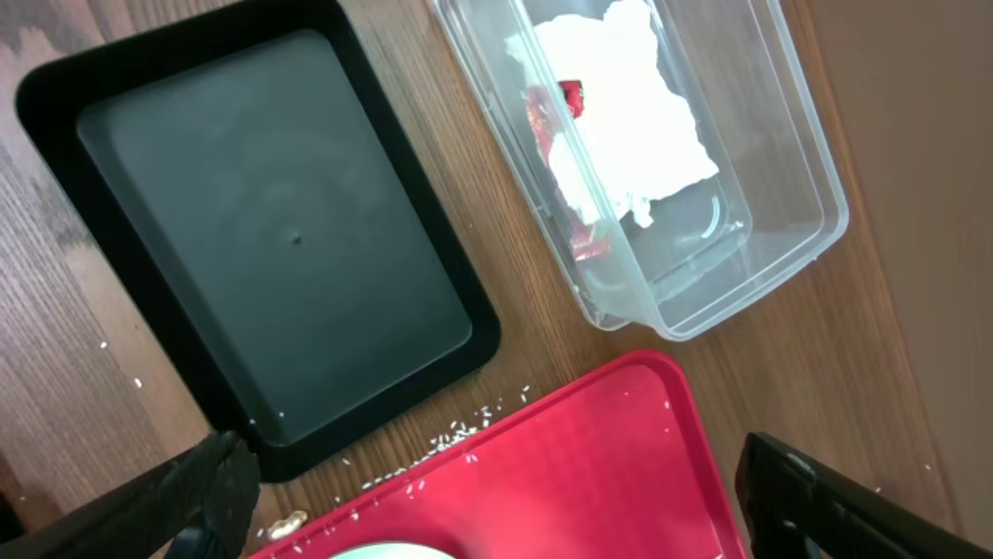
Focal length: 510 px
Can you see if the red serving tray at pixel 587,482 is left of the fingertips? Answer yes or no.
no
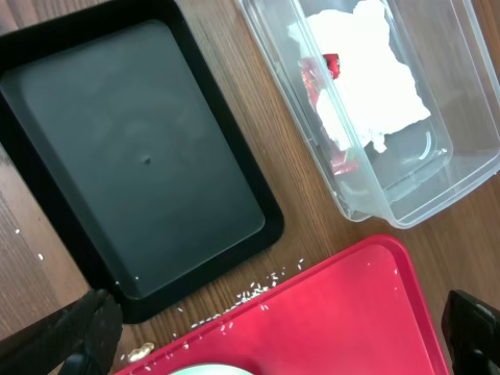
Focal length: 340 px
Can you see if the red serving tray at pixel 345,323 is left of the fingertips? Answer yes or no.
no
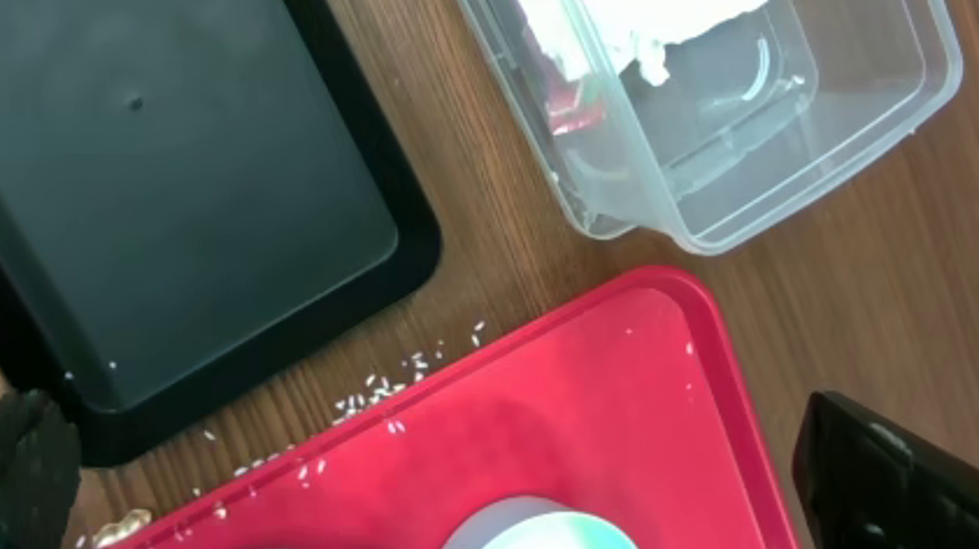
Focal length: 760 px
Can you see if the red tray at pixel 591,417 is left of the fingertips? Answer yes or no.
no
